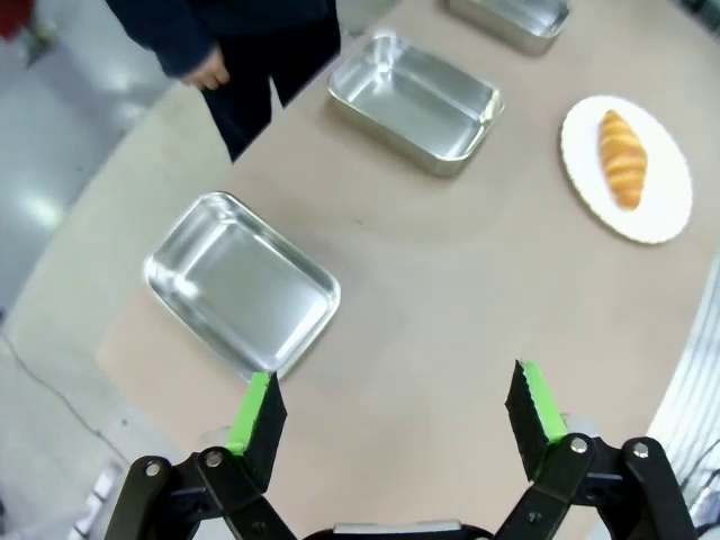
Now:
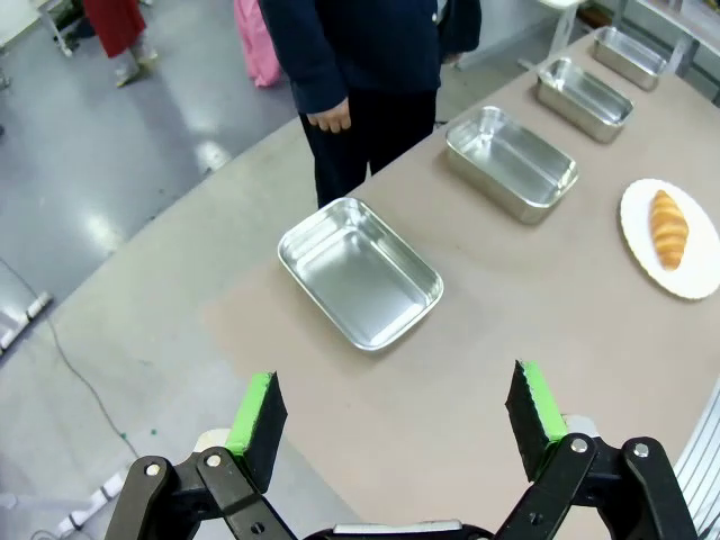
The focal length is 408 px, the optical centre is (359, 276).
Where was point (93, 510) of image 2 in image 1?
[93, 515]
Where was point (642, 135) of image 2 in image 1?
[583, 40]
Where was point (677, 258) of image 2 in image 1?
[636, 195]
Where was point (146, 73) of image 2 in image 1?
[49, 47]
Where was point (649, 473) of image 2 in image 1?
on the gripper
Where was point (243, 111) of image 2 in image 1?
[148, 64]
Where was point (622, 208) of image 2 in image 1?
[564, 139]
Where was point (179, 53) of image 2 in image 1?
[77, 19]
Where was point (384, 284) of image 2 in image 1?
[278, 283]
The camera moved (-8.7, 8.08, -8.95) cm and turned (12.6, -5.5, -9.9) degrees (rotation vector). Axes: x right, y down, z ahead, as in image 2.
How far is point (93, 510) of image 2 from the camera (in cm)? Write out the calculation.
Same point in image 1: (93, 515)
Lens distortion: too large to triangulate
Depth ≈ 110.3 cm
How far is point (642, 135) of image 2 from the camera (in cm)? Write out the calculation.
Same point in image 1: (583, 40)
Lens distortion: too large to triangulate
Depth ≈ 63.2 cm
